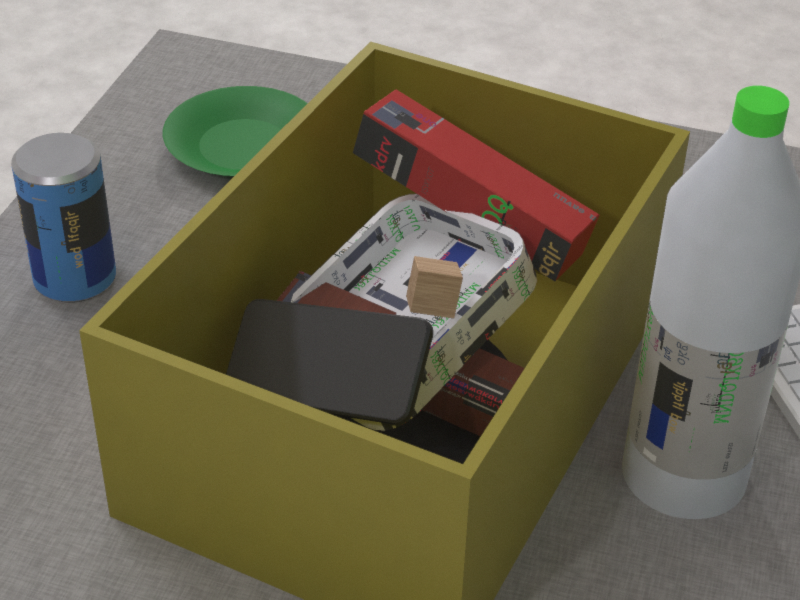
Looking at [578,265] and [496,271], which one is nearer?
[496,271]

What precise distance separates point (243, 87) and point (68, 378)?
0.384 metres

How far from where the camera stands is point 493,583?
948 millimetres

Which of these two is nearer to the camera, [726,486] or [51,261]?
[726,486]

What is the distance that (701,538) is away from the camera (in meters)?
1.006

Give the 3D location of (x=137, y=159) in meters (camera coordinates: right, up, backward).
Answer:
(-0.233, 0.125, -1.324)

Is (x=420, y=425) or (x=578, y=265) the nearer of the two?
(x=420, y=425)

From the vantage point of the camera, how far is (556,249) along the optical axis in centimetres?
102.1

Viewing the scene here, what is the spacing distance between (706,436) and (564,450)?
10.3cm

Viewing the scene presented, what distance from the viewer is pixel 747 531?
1.012 m

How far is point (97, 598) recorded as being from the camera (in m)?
0.959

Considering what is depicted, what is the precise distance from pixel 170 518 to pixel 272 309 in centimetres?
15.4

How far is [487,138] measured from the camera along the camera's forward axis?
1.151m

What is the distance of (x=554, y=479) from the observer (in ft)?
3.348

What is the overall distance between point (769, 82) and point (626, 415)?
6.404 feet

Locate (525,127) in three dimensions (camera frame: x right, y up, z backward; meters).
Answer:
(0.095, 0.131, -1.128)

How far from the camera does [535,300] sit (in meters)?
1.185
